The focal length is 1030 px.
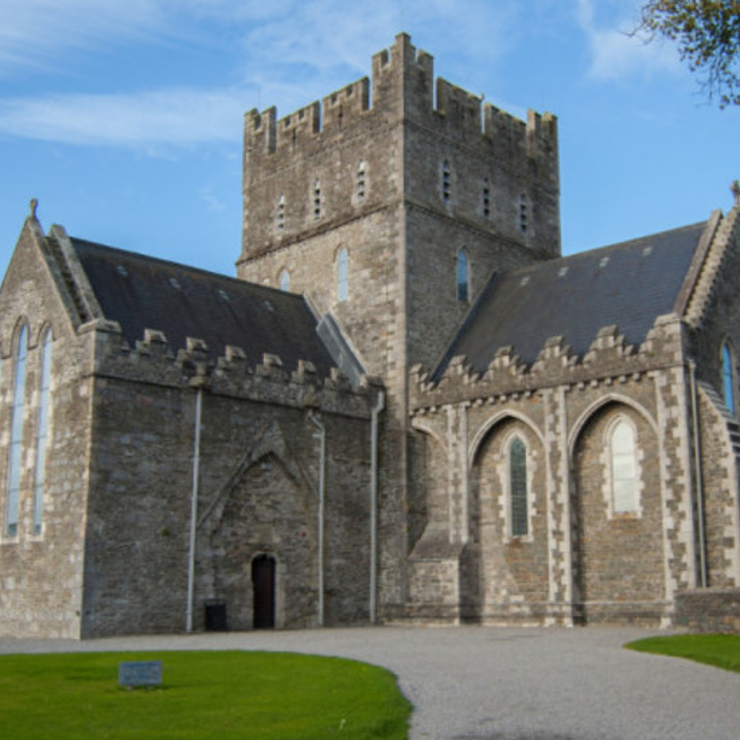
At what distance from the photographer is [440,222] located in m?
37.6

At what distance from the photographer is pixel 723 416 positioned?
2690 cm

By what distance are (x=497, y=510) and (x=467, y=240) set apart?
448 inches

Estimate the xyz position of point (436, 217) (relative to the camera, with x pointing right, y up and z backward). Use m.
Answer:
(2.42, 5.55, -37.47)

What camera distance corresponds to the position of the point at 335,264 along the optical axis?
38.5m

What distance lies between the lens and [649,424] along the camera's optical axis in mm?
28498

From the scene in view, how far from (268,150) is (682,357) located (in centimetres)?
2116

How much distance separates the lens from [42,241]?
30870 mm

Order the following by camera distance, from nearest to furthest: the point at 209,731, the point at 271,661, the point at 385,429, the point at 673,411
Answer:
1. the point at 209,731
2. the point at 271,661
3. the point at 673,411
4. the point at 385,429

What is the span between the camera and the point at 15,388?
31.5 m

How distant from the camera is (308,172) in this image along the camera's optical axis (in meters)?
40.4

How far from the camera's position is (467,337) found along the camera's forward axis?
36427 mm

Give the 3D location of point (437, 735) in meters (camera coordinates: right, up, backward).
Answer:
(0.76, -4.10, -11.54)

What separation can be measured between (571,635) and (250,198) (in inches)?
965

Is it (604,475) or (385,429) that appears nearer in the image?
(604,475)

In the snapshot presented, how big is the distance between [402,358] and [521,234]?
9.16 metres

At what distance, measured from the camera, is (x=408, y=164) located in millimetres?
37063

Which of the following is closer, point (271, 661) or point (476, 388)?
point (271, 661)

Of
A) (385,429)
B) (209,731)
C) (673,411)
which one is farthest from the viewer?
(385,429)

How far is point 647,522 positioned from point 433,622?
7.49 meters

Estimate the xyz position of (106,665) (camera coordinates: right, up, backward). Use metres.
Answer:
(-4.55, -5.11, -17.87)

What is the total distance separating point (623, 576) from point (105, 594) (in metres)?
13.9

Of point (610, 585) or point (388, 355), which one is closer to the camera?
point (610, 585)
